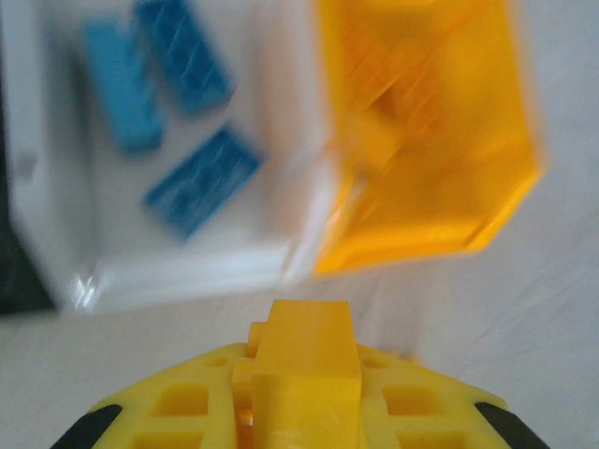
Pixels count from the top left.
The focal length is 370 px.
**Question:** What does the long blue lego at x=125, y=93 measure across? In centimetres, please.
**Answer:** 2.5

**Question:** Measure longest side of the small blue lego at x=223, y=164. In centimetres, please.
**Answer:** 6.2

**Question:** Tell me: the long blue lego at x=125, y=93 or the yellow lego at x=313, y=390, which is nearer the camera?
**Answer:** yellow lego

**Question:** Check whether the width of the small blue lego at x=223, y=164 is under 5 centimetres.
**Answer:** Yes

